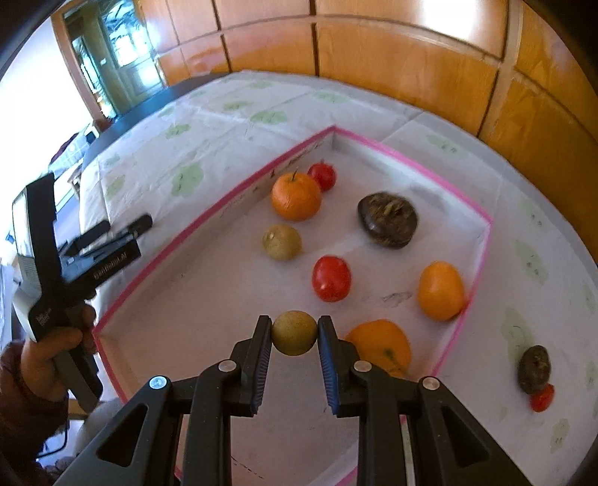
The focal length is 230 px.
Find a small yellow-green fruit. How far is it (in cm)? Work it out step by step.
Pixel: (293, 332)
Edges: (294, 310), (294, 356)
Span in the image = 356 - 310 = 46 px
Physical span ~ 2.3 cm
Depth = focal length * physical span / span in the image = 230 * 2.3 / 46 = 11.5 cm
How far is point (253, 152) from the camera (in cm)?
25.0
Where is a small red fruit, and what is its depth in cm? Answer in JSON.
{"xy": [322, 175], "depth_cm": 18.6}
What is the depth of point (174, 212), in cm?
21.6
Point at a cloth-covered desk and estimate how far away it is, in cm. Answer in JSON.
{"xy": [224, 123], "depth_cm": 30.5}
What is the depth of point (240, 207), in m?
0.19
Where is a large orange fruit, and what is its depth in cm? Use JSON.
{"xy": [381, 345], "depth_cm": 10.6}
